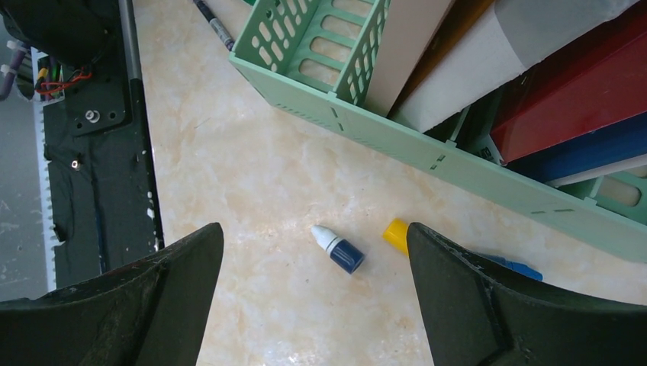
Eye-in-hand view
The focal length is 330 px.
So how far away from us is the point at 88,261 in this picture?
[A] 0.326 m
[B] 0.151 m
[A] 0.326 m
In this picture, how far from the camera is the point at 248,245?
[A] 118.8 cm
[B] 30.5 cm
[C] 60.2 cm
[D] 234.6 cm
[B] 30.5 cm
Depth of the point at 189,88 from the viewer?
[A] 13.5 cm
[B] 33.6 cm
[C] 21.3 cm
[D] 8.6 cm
[B] 33.6 cm
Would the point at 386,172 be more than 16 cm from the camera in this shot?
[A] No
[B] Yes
[B] Yes
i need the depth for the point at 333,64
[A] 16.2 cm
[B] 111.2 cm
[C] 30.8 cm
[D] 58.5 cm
[C] 30.8 cm
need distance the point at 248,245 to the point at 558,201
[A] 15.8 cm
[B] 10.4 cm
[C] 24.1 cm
[C] 24.1 cm
